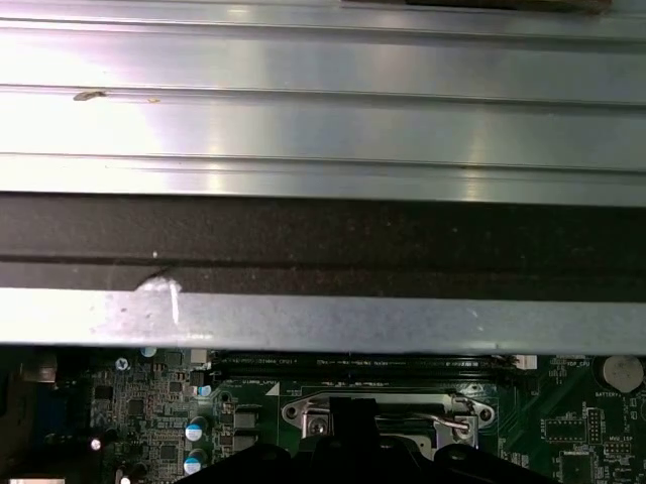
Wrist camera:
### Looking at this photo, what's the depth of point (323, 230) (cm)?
4.8

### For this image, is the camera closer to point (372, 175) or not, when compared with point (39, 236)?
no

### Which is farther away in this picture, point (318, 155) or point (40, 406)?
point (318, 155)

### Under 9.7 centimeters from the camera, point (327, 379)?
no

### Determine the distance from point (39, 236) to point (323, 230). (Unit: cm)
3.4

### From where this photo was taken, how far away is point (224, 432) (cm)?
19.0

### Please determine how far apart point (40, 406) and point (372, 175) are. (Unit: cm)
20.4

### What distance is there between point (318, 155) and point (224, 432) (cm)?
15.7

